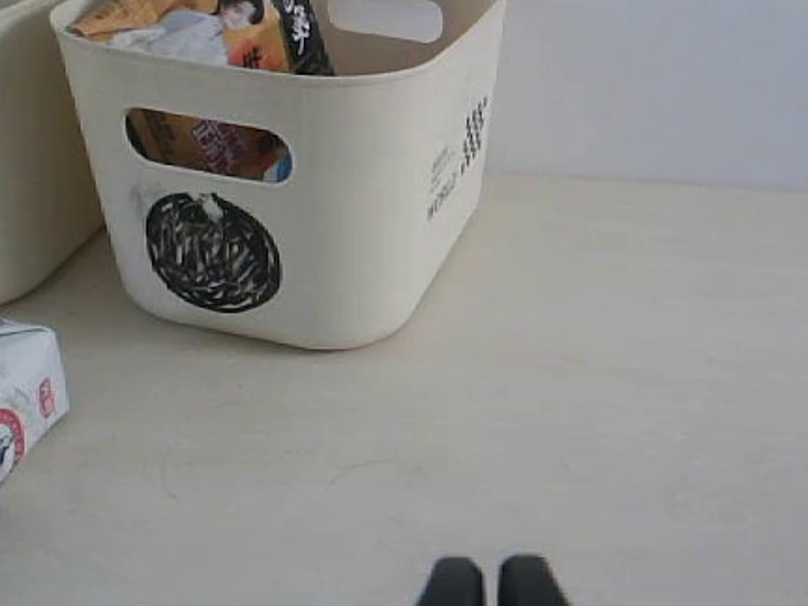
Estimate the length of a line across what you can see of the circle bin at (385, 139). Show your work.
Actual size ≈ 21.4 cm
Edge pixels: (90, 155), (484, 155)
Size in pixels = 484 - 90 = 394 px
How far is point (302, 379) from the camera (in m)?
0.445
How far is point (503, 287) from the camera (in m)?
0.531
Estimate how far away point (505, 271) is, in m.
0.547
